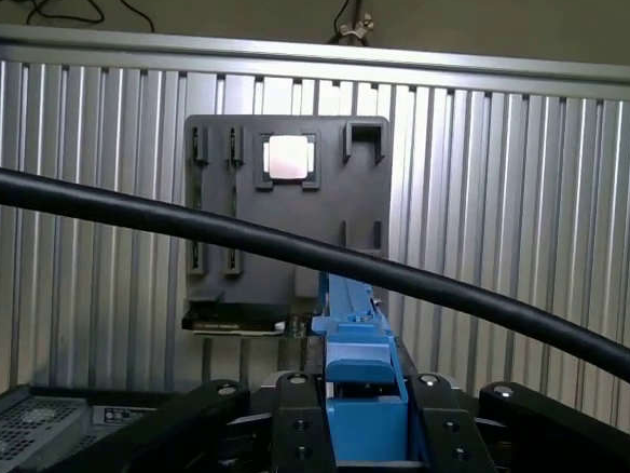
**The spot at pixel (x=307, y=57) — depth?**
440 millimeters

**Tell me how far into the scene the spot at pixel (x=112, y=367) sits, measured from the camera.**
441 millimeters

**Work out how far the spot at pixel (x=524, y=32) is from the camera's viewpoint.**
1333 millimeters

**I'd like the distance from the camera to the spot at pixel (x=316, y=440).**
83 millimeters

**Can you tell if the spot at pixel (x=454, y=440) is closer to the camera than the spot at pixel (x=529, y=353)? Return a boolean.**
true

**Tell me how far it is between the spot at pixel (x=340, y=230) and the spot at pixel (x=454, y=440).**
352 millimeters

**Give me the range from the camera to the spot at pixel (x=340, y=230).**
432 millimeters

